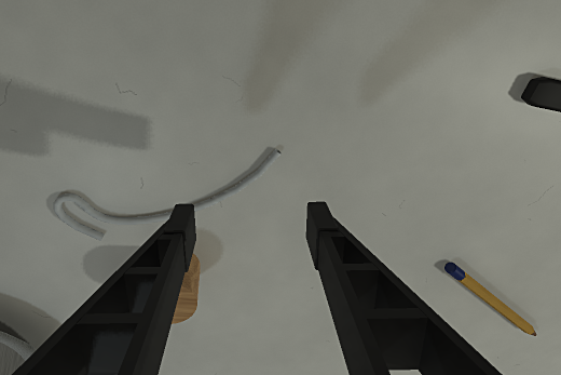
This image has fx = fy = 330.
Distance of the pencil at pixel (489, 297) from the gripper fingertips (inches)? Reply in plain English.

The pencil at pixel (489, 297) is 9.6 in away.

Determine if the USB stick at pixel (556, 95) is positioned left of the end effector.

no

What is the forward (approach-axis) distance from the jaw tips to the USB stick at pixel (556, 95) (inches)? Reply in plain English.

Still 2.4 in.

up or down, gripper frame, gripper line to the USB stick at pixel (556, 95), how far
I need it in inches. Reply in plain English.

A correction of 1.8 in up.

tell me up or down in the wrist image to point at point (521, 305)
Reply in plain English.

Move down in the image.

